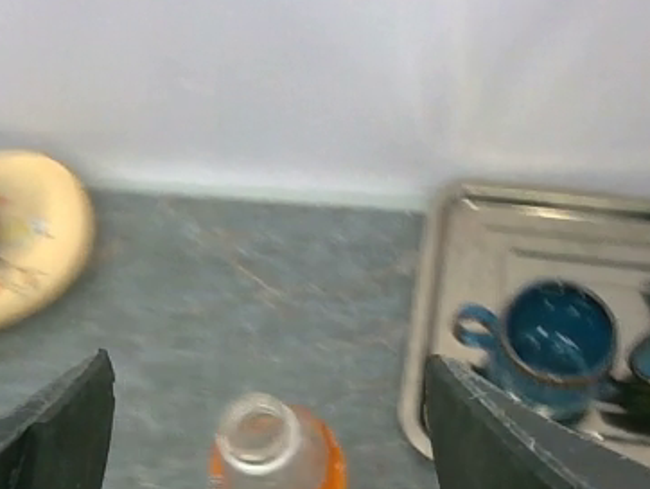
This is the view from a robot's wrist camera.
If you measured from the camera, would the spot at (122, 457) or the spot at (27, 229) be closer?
The spot at (122, 457).

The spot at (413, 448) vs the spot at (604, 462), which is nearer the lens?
The spot at (604, 462).

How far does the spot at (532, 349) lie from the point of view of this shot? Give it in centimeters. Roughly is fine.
49 cm.

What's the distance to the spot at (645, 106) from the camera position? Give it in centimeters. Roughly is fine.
55 cm.

